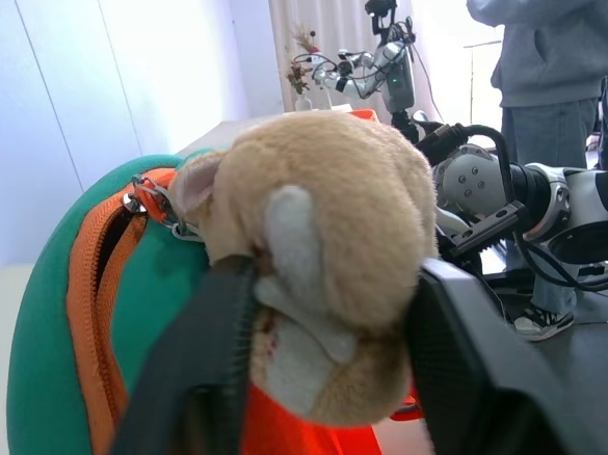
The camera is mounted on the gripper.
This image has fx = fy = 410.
How far is the plush toy at (x=329, y=214) from me, looking through this camera (cm)? Just the number.
8.1
Camera-to-person at (x=548, y=50) range (cm)? Just the number.
102.5
With the point at (x=59, y=322) as zero, what's the depth of the point at (x=107, y=68) (cm)? Just the number.
81.0
